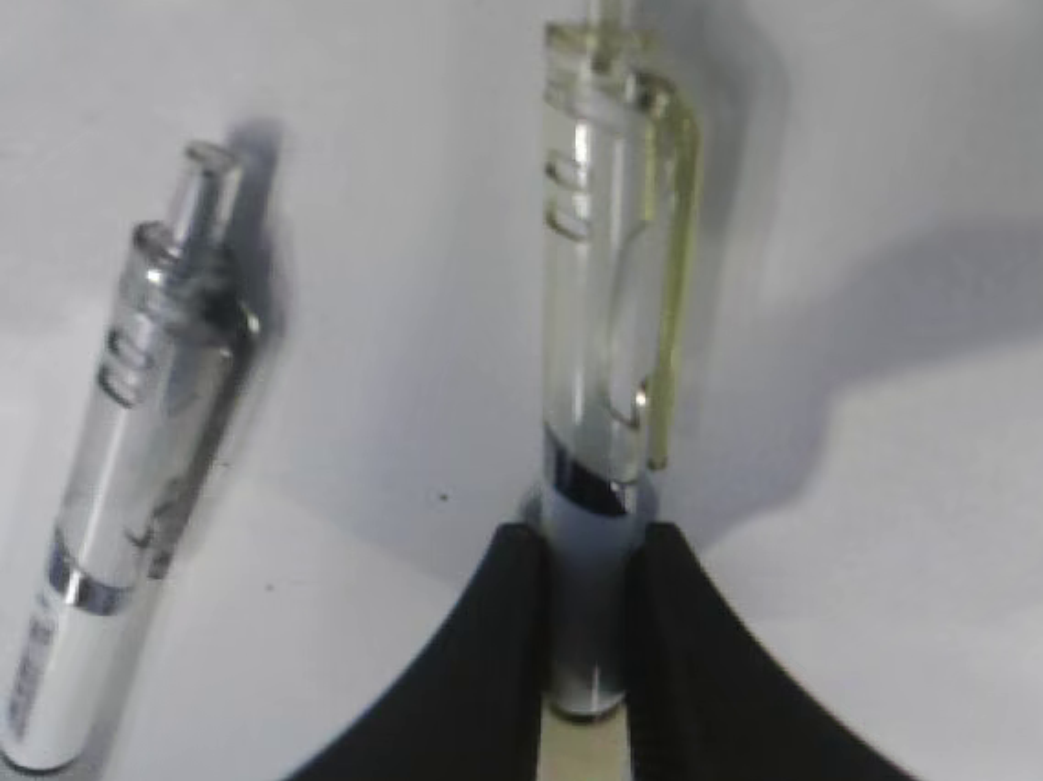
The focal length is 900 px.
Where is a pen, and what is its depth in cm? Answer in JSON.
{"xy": [620, 138], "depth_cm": 9.3}
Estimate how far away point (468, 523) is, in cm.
12.0
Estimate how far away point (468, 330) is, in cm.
10.9
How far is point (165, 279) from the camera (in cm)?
10.0
